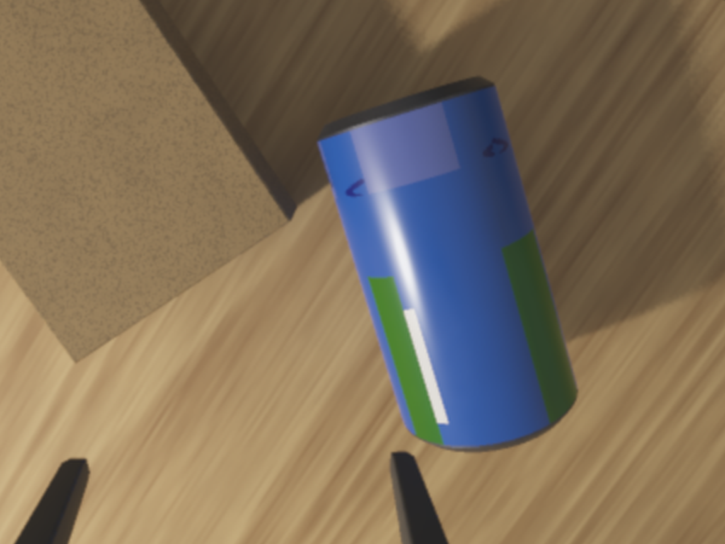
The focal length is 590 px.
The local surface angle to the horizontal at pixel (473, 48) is 0°.
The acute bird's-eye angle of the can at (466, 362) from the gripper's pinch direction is 73°.
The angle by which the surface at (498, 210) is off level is 30°.
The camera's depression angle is 77°.
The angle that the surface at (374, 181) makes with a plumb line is 55°.
